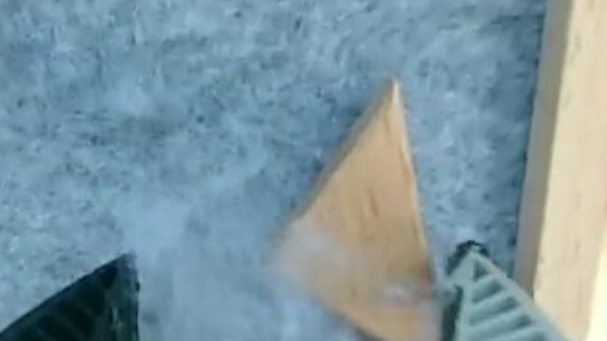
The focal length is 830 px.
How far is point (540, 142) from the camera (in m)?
0.121
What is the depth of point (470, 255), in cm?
12.4
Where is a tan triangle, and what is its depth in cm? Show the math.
Position in the image: (365, 233)
Endpoints: (276, 246), (422, 220)
Apparent size = sqrt((422 - 276)^2 + (246 - 220)^2) = 148 px
Actual size: about 2.2 cm
Depth = focal length * actual size / apparent size = 830 * 2.2 / 148 = 12.3 cm
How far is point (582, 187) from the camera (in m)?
0.118
